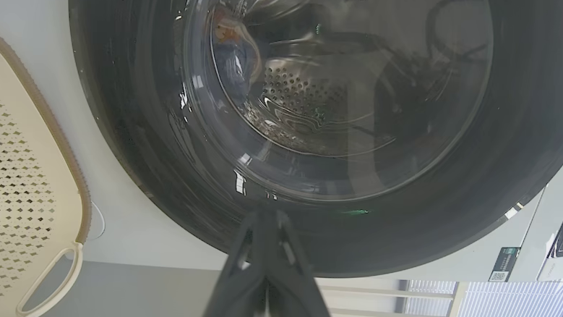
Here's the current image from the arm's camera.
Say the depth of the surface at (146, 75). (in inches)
13.1

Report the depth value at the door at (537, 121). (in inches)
11.9

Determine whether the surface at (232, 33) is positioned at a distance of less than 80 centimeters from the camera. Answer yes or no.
yes

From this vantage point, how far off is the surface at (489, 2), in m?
0.294

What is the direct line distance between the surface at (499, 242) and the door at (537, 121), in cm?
17.8

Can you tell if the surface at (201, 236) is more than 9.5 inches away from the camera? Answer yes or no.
yes

